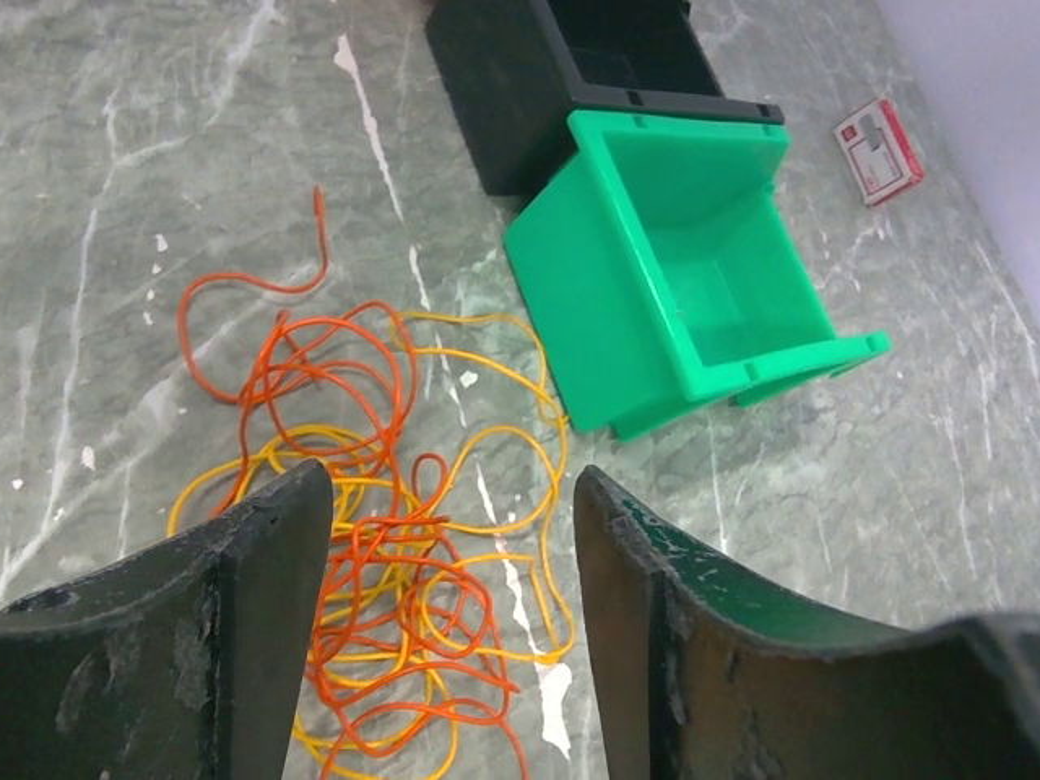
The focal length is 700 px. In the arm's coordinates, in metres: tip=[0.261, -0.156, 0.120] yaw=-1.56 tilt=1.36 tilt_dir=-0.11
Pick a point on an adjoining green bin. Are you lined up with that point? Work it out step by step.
Adjoining green bin: pixel (631, 247)
Where the gripper would land if lowered vertically: (304, 567)
Offset right in the picture ~ 0.084 m
Offset up in the picture ~ 0.109 m
Picture right, in the arm's axes = (cos(yaw), sin(yaw)) = (cos(-1.56), sin(-1.56)) = (0.011, -1.000)
Picture up, in the arm's axes = (-sin(yaw), cos(yaw)) = (1.000, 0.011)
Move = offset right * picture right + offset up * picture up = 0.084 * (0.011, -1.000) + 0.109 * (1.000, 0.011) = (0.110, -0.083) m
Target = tip + move = (0.261, -0.156) + (0.110, -0.083) = (0.371, -0.239) m
Distance to move = sqrt(0.110**2 + (-0.083)**2) = 0.138 m
Lined up (within 0.02 m)? 0.138 >= 0.02, so no
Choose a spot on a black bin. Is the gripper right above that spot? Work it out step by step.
Black bin: pixel (540, 57)
Where the gripper would land if lowered vertically: (304, 567)
Offset right in the picture ~ 0.050 m
Offset up in the picture ~ 0.192 m
Picture right, in the arm's axes = (cos(yaw), sin(yaw)) = (cos(-1.56), sin(-1.56)) = (0.011, -1.000)
Picture up, in the arm's axes = (-sin(yaw), cos(yaw)) = (1.000, 0.011)
Move = offset right * picture right + offset up * picture up = 0.050 * (0.011, -1.000) + 0.192 * (1.000, 0.011) = (0.193, -0.048) m
Target = tip + move = (0.261, -0.156) + (0.193, -0.048) = (0.454, -0.204) m
Distance to move = sqrt(0.193**2 + (-0.048)**2) = 0.199 m
Lined up (within 0.02 m)? 0.199 >= 0.02, so no
